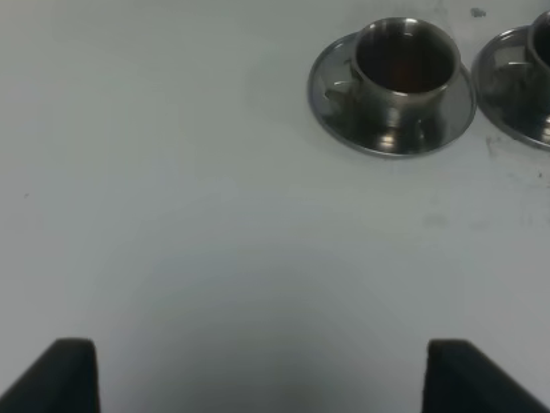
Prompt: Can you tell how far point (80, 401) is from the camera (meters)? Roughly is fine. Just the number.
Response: 0.10

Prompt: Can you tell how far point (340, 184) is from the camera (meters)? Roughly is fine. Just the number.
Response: 0.43

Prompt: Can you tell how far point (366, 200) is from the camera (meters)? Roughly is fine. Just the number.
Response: 0.43

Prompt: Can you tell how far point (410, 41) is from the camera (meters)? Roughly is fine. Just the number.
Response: 0.45

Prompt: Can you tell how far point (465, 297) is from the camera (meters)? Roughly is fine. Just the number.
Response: 0.40

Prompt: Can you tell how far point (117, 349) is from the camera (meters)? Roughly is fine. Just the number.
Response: 0.37

